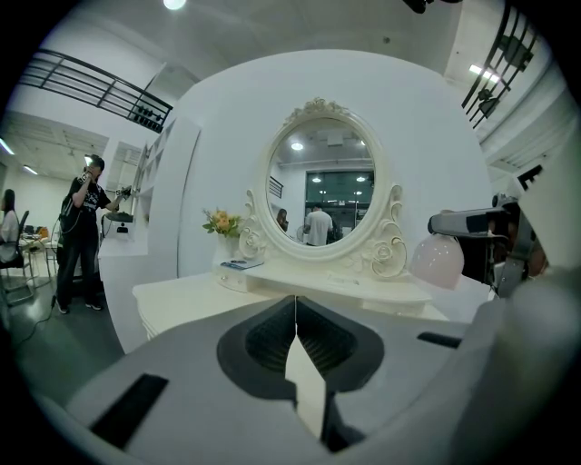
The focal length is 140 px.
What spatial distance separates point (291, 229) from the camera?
0.561 m

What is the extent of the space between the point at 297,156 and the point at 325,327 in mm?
637

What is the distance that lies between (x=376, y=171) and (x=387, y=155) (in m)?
0.089

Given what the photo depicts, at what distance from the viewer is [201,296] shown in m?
0.376

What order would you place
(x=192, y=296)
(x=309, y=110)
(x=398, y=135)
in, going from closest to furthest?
(x=192, y=296) < (x=398, y=135) < (x=309, y=110)

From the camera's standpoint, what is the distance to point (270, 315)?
0.073m

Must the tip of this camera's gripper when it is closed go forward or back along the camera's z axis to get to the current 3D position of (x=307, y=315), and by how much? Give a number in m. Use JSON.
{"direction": "back", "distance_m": 0.023}

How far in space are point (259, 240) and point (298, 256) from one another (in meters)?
0.182

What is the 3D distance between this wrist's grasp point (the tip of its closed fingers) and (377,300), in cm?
28.9

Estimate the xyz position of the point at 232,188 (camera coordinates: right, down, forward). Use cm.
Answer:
(-33.0, -24.1, 71.0)

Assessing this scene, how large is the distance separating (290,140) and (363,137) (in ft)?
1.075

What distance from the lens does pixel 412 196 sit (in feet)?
1.276

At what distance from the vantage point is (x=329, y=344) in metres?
0.066

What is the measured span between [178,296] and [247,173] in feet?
2.056

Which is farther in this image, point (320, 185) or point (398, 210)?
point (320, 185)

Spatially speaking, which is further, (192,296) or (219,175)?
(219,175)

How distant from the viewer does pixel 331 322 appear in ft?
0.218

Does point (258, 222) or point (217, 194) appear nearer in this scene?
point (258, 222)

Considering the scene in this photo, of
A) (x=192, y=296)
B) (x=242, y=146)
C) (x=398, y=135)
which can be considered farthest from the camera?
(x=242, y=146)

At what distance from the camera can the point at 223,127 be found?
0.814 metres

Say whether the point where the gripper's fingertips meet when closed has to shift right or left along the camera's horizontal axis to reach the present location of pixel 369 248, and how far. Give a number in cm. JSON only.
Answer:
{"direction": "right", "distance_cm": 24.2}

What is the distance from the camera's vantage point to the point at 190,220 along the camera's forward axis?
0.874 metres

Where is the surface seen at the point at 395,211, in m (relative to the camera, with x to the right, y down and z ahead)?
(0.336, -0.067, 0.383)

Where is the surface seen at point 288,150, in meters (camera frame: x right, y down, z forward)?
(-0.018, -0.382, 0.587)

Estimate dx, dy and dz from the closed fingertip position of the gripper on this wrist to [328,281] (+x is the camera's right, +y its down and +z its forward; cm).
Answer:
(9.9, 9.6, 27.5)

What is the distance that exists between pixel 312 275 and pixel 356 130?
0.586 m

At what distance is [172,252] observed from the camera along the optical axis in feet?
2.870
